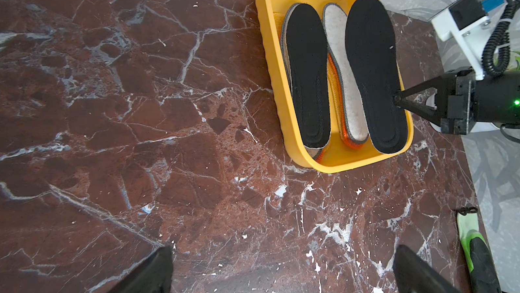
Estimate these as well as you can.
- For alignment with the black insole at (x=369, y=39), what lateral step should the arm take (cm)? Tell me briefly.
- Maybe 13.5 cm to the right.
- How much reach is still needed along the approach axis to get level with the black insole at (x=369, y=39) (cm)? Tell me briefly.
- That'd be 31.2 cm.
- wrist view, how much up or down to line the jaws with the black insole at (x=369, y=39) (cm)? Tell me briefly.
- Moving 5.4 cm up aligns it.
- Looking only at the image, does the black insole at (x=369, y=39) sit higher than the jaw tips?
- Yes.
